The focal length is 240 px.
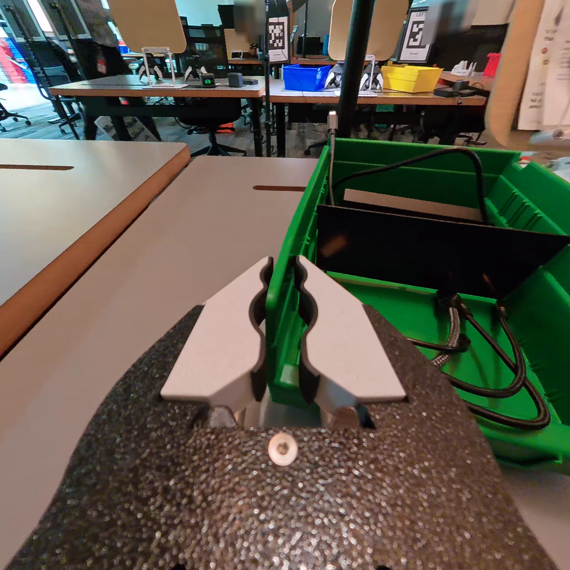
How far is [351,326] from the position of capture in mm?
86

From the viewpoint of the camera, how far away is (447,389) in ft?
0.216

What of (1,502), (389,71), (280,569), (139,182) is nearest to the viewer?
(280,569)

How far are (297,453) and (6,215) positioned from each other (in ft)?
1.509

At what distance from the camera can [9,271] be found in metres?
0.231

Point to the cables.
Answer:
(521, 363)

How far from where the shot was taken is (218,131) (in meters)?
3.348

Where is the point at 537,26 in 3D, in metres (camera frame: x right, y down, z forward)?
(0.304, -0.311, 0.288)

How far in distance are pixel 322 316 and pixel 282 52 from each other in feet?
8.672

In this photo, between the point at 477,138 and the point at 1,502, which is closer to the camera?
the point at 1,502

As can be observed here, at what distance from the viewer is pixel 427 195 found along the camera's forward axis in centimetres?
29.8

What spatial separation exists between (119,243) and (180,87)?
5.051ft

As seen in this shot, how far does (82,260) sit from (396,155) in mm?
388

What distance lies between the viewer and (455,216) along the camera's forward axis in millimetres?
255

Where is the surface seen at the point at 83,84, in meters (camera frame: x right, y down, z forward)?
(-1.221, -1.216, 1.452)

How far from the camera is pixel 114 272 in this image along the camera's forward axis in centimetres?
26.8

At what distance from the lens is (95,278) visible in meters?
0.262

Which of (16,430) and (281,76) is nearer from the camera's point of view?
(16,430)
